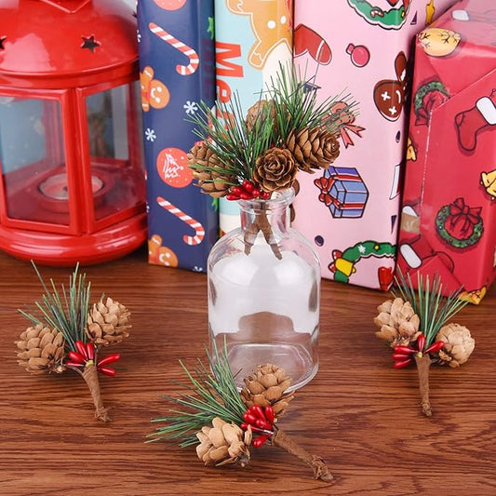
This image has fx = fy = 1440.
Pixel 477,178 is it farther from camera than the pine cone @ 223,444? Yes or no?
yes
Is it more than 60 centimetres from the camera to the clear glass bottle vase @ 265,292? Yes or no?
yes
How distant is the clear glass bottle vase @ 265,292 from the artificial pine needle sprig @ 231,414?
10.4 centimetres
